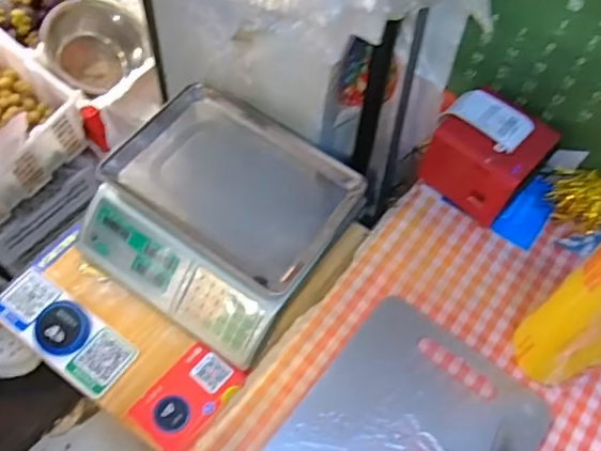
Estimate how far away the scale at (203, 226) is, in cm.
92.5
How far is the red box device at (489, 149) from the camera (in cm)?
81.6
